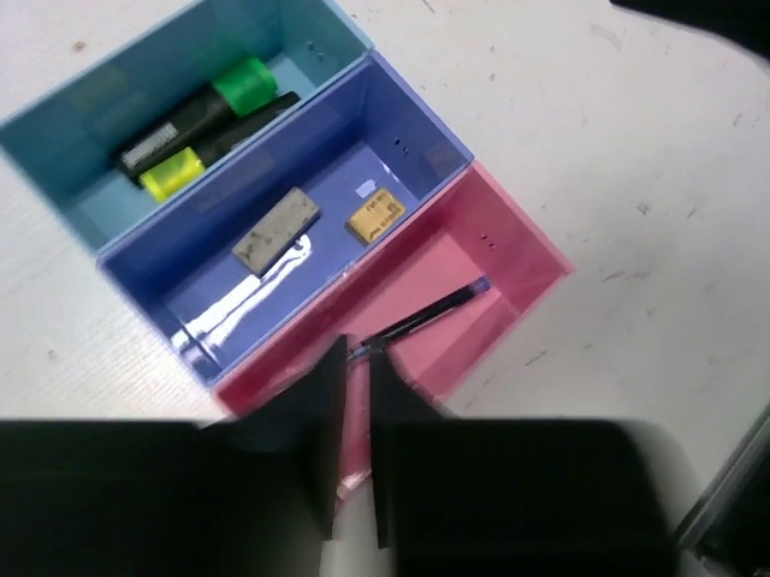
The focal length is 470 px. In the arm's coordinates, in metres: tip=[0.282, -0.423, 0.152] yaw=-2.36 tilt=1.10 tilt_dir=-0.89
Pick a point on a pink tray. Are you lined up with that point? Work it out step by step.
Pink tray: pixel (472, 233)
Spot straight below the gripper: (323, 367)
Error right in the picture ≈ 0.082 m
Error up in the picture ≈ 0.077 m
Picture right, in the arm's axes = (cos(yaw), sin(yaw)) = (cos(-2.36), sin(-2.36)) = (-0.710, -0.704)
Picture up, in the arm's axes = (-sin(yaw), cos(yaw)) = (0.704, -0.710)
Move = error right × picture right + error up × picture up = 0.082 × (-0.710, -0.704) + 0.077 × (0.704, -0.710) = (-0.004, -0.112) m
Goal = tip + move = (0.282, -0.423) + (-0.004, -0.112) = (0.278, -0.535) m
Distance to move = √((-0.004)² + (-0.112)²) = 0.112 m
Lined up (within 0.02 m)? 0.112 ≥ 0.02, so no
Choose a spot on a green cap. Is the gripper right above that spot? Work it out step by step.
Green cap: pixel (247, 84)
Spot straight below the gripper: (323, 367)
Error right in the picture ≈ -0.052 m
Error up in the picture ≈ 0.164 m
Picture right, in the arm's axes = (cos(yaw), sin(yaw)) = (cos(-2.36), sin(-2.36)) = (-0.710, -0.704)
Picture up, in the arm's axes = (-sin(yaw), cos(yaw)) = (0.704, -0.710)
Move = error right × picture right + error up × picture up = -0.052 × (-0.710, -0.704) + 0.164 × (0.704, -0.710) = (0.152, -0.080) m
Goal = tip + move = (0.282, -0.423) + (0.152, -0.080) = (0.434, -0.503) m
Distance to move = √(0.152² + (-0.080)²) = 0.172 m
Lined up (within 0.02 m)? 0.172 ≥ 0.02, so no
